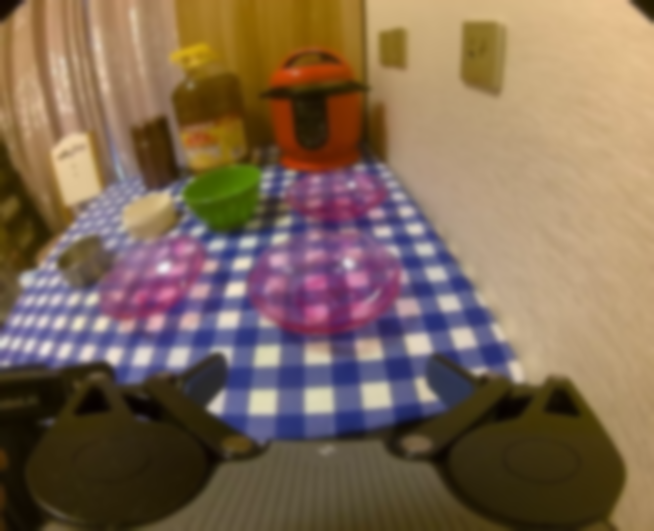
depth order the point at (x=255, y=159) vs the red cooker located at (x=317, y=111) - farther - The point at (x=255, y=159)
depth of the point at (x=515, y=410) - 3 inches
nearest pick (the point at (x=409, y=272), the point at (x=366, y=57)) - The point at (x=409, y=272)
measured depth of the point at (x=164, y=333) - 13 inches
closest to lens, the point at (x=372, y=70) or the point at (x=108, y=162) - The point at (x=372, y=70)
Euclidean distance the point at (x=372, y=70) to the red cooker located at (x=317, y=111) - 11 inches
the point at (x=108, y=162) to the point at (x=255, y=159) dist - 54 inches
